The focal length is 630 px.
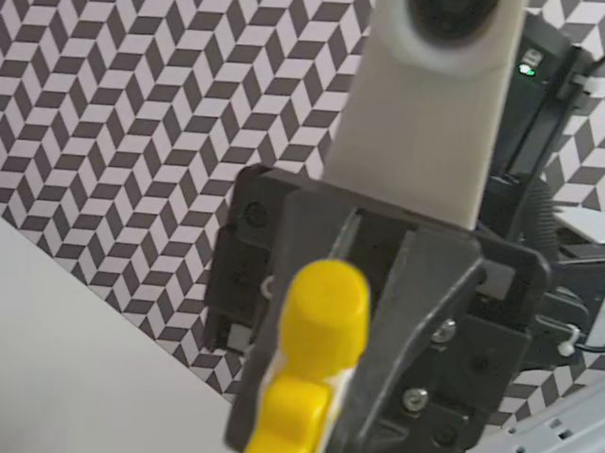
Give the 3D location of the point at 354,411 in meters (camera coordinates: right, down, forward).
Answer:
(0.011, 0.038, 0.134)

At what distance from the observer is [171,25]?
675 millimetres

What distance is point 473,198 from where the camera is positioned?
0.197 m

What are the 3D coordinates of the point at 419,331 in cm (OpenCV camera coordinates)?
(2.9, 2.6, 16.1)

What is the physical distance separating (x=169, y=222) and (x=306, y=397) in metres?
0.610

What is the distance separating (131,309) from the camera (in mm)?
713

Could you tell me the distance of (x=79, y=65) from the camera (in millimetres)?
678

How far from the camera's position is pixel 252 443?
105mm

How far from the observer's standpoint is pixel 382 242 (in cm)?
18.4

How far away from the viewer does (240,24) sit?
0.676 metres

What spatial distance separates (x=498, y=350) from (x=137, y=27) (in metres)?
0.571

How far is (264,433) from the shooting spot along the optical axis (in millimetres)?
107

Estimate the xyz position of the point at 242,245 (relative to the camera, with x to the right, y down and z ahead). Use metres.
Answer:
(-0.019, 0.007, 0.200)

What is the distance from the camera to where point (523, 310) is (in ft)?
0.693
